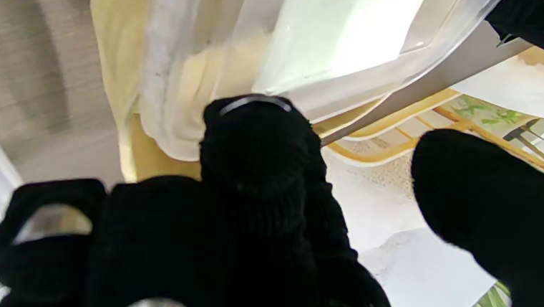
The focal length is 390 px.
closest to lens, the spot at column 438, row 213 or the spot at column 522, row 123: the spot at column 438, row 213
the spot at column 416, row 228/the spot at column 240, row 140 farther from lens: the spot at column 416, row 228
lens-to-spot at column 228, row 128 distance: 70 millimeters
viewer distance to the spot at column 18, row 249: 59 millimeters
spatial distance the spot at column 18, row 249 to the spot at column 522, row 123: 668 millimeters
lens-to-spot at column 507, row 130 distance: 581 millimeters
